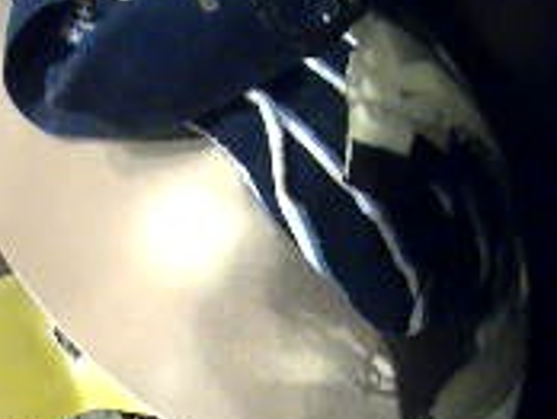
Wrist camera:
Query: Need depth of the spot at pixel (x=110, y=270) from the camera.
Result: 0.108m
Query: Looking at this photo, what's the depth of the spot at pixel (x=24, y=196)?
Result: 0.113m
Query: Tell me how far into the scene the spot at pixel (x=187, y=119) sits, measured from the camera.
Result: 0.091m
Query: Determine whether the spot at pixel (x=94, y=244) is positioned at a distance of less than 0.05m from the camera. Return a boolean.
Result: false
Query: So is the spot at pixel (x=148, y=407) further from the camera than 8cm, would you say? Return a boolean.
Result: true
